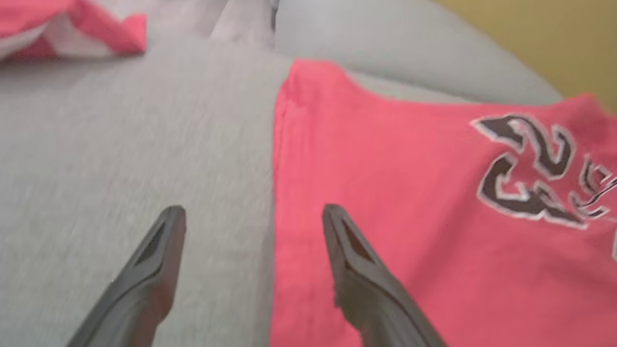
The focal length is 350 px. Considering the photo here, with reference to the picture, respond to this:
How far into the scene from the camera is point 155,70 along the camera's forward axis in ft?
0.916

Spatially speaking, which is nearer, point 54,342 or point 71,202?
point 54,342

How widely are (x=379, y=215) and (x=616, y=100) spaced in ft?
2.630

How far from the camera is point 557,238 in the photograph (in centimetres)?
22.1

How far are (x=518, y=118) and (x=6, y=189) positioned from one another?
0.315 meters

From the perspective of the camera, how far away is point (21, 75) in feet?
0.723

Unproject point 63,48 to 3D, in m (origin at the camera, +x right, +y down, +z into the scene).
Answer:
(-0.186, -0.096, 0.245)

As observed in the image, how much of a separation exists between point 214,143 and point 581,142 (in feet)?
0.891

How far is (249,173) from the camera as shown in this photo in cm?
21.1

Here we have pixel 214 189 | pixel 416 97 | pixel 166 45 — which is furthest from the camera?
pixel 416 97

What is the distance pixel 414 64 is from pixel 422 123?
0.408m

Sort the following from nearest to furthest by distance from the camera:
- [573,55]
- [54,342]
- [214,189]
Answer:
[54,342], [214,189], [573,55]

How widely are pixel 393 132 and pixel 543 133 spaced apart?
10.0cm

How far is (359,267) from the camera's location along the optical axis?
0.084 m

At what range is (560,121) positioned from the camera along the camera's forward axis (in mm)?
284

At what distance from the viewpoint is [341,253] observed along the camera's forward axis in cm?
8.9

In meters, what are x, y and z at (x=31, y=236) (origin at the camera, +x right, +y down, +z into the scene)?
(-0.122, 0.028, 0.138)

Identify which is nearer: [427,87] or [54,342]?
[54,342]

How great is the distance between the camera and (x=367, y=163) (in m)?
0.236

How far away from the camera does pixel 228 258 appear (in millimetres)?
164

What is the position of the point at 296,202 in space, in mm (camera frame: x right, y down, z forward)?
(-7, 16, 197)

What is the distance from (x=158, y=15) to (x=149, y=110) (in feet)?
4.906

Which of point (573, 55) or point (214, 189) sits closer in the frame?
point (214, 189)
